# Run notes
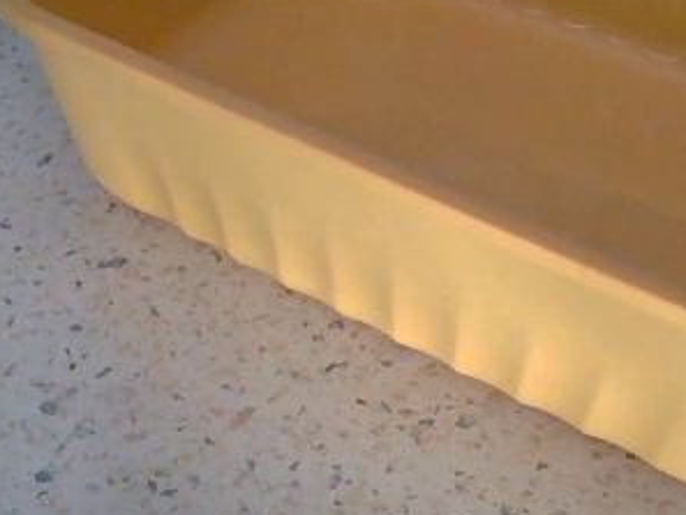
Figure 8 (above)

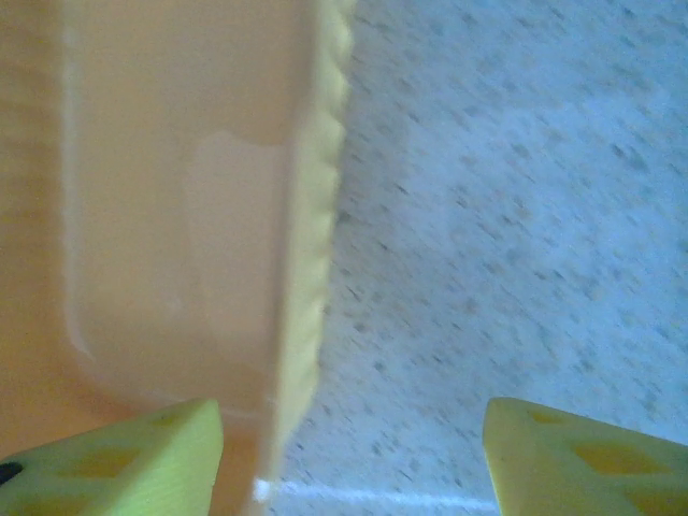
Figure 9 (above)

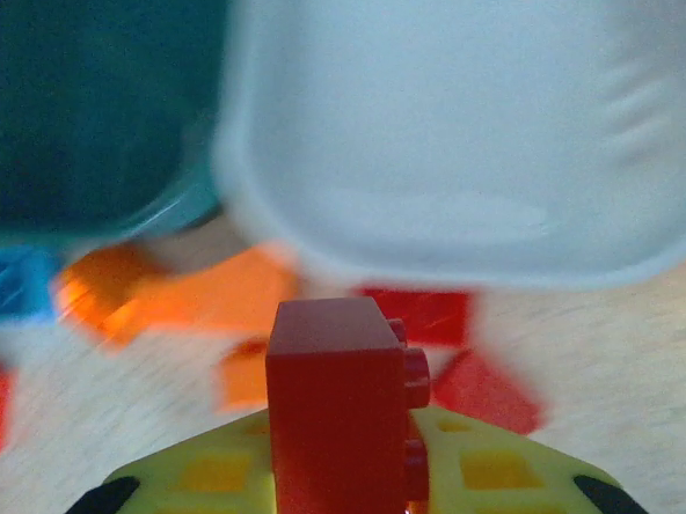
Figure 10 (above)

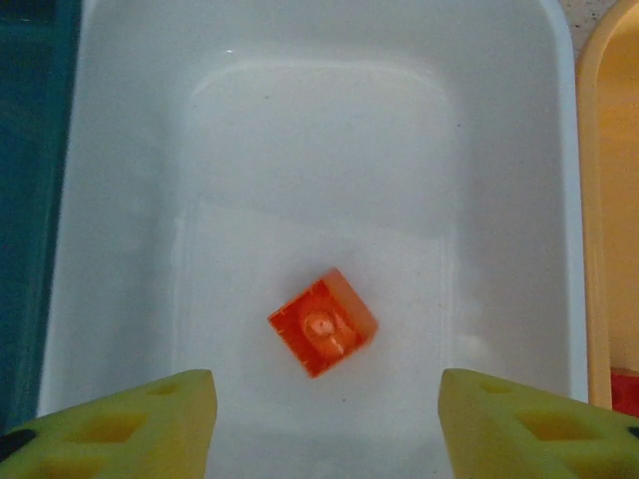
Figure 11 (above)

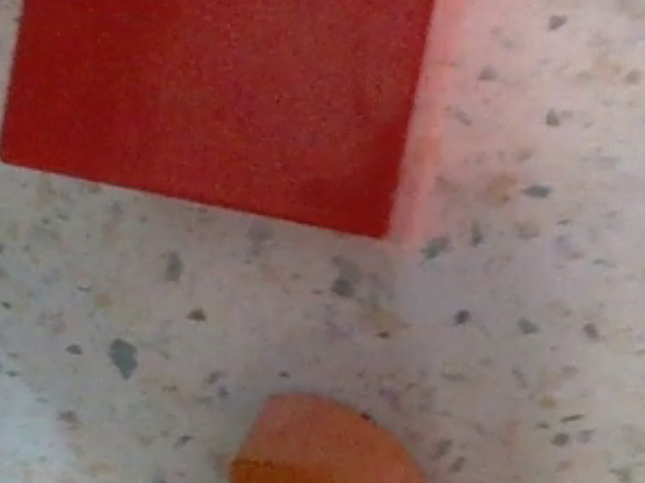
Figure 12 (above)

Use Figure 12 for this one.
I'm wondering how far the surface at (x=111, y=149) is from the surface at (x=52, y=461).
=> Around 1.9 inches
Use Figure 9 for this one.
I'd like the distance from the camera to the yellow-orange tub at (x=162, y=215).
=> Around 7.4 inches
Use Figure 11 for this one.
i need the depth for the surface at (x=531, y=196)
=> Around 5.4 inches
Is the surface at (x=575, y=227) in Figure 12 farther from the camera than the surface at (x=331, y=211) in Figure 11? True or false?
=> False
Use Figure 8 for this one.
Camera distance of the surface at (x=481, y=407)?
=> Around 7.9 inches
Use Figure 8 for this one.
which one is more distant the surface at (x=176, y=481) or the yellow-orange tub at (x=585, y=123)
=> The yellow-orange tub at (x=585, y=123)
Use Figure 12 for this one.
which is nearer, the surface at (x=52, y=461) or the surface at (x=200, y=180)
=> The surface at (x=200, y=180)
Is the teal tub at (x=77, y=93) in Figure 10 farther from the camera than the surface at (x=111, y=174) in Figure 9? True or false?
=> True
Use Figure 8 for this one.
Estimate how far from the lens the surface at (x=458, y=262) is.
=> Around 6.4 inches
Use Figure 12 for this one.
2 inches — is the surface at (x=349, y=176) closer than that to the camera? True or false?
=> False
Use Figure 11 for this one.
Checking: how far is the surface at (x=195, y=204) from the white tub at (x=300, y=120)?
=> Around 2.5 inches
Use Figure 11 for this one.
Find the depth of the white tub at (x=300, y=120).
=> Around 7.3 inches
